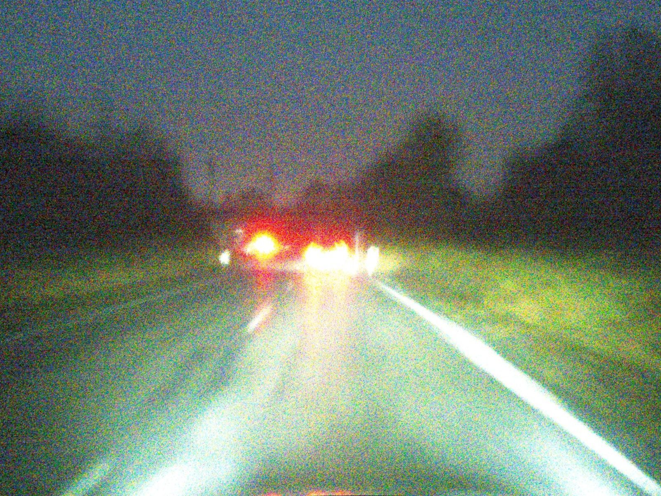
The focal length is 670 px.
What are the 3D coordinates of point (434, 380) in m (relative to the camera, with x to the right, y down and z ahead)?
(1.19, 1.45, 7.61)

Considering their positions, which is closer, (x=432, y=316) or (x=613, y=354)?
(x=613, y=354)

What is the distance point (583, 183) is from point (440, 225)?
2205 cm

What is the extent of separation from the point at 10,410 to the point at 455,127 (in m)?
43.0

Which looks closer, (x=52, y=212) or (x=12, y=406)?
(x=12, y=406)

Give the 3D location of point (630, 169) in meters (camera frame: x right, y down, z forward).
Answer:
(8.43, -2.11, 18.43)

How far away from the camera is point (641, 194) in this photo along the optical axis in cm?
1813

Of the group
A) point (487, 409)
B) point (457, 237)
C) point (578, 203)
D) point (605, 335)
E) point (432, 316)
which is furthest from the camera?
point (457, 237)

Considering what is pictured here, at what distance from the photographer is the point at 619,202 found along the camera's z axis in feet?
61.7

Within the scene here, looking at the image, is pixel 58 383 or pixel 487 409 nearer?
pixel 487 409

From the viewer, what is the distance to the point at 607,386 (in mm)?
7504

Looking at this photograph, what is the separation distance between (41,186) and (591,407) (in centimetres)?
2344

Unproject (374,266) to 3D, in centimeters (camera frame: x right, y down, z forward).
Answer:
(288, 116, 4367)

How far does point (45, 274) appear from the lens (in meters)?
22.3

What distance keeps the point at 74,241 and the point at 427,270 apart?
64.5 feet

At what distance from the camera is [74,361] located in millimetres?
8903

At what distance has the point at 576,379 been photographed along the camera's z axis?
7.85 metres

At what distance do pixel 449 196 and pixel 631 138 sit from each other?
94.8 feet

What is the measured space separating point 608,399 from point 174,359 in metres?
5.40

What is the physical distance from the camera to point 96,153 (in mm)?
34130

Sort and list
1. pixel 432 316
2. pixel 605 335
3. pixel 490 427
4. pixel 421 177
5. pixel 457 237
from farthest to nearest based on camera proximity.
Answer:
pixel 421 177, pixel 457 237, pixel 432 316, pixel 605 335, pixel 490 427

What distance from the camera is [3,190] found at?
23.1 meters

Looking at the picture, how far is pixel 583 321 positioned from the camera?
47.1ft
